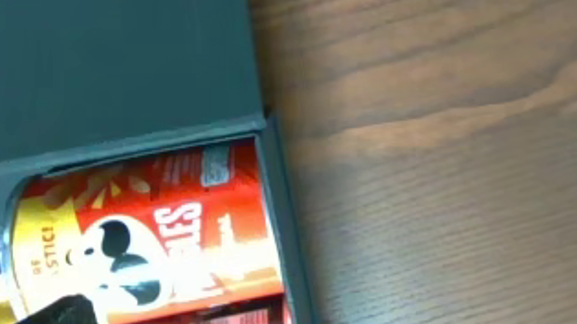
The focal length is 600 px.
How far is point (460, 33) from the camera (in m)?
0.29
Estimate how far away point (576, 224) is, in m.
0.31
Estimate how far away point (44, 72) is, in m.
0.21
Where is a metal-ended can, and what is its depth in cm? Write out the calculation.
Location: (140, 233)
Opposite edges: (0, 266), (267, 216)
Apparent span = sqrt((267 - 0)^2 + (266 - 216)^2) = 272 px
Real span: about 10.0 cm
Distance from the camera = focal length * real span / apparent span = 600 * 10.0 / 272 = 22.1 cm
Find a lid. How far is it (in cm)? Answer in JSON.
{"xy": [13, 24], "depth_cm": 22.0}
